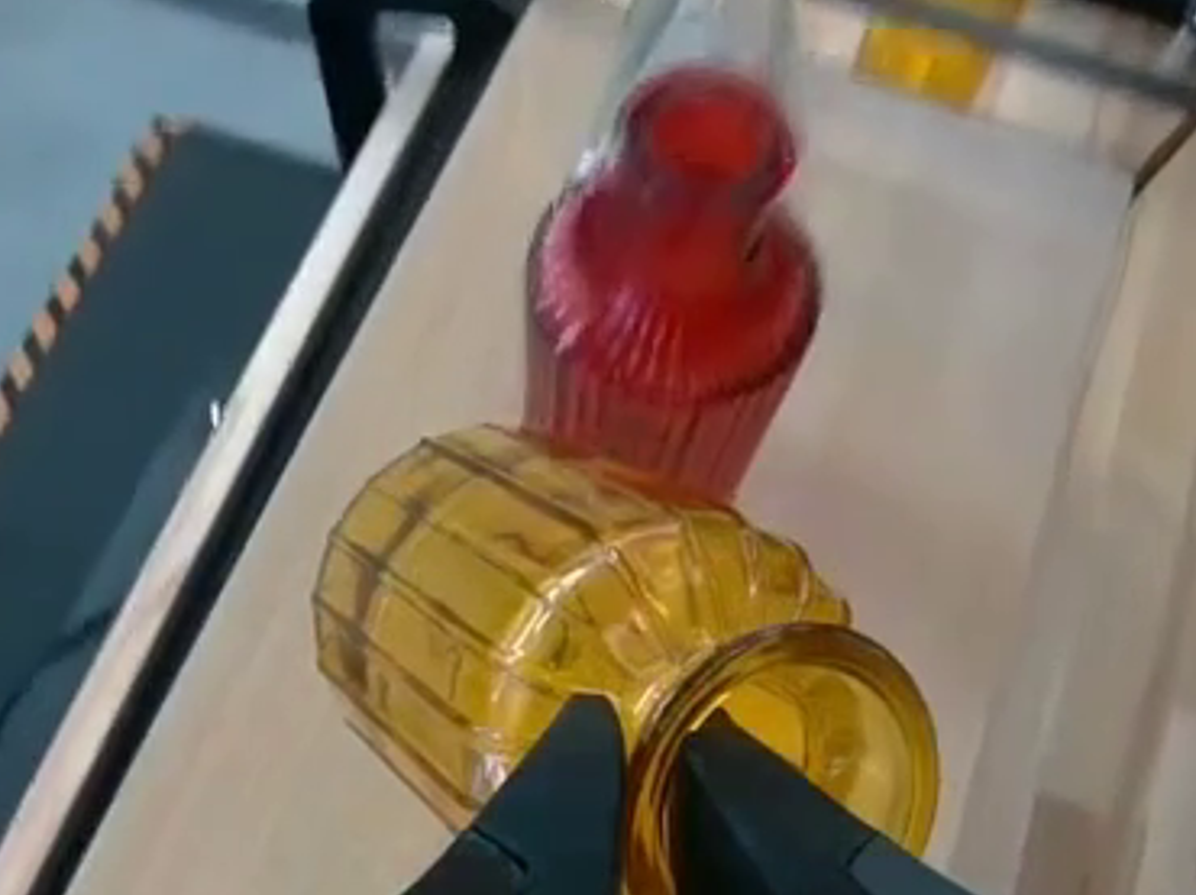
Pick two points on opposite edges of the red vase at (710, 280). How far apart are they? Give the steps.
Physical span ≈ 5.6 cm
Edge pixels: (544, 222), (816, 317)
Span in the image = √((816 - 544)² + (317 - 222)²) = 288 px
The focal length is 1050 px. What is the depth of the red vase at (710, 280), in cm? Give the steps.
Depth = focal length · physical span / span in the image = 1050 · 5.6 / 288 = 20.4 cm
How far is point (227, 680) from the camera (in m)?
0.267
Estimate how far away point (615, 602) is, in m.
0.118
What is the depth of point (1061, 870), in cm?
39.7
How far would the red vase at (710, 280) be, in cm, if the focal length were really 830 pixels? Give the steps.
Depth = focal length · physical span / span in the image = 830 · 5.6 / 288 = 16.1 cm
